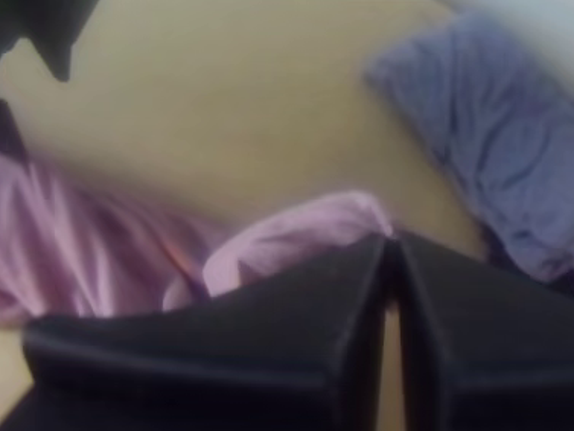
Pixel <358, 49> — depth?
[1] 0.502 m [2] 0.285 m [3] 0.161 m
[1]
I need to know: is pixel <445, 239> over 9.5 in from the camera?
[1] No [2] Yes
[2]
